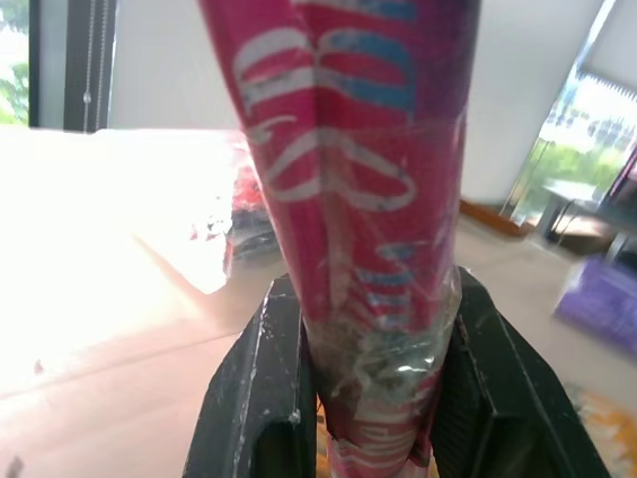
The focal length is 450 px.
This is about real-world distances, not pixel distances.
* **Distance (pixel x=113, y=338, pixel x=404, y=421):** 0.203 metres
* **farther from camera (pixel x=113, y=338 vs pixel x=341, y=474):** Pixel x=113, y=338
* **camera-to-pixel x=254, y=249 distance:** 0.308 metres
* **pixel x=495, y=344 camera distance:** 0.062 metres
* **additional distance pixel x=170, y=329 beyond pixel x=404, y=421:** 0.179 metres
* **depth at pixel x=33, y=441:** 0.168 metres
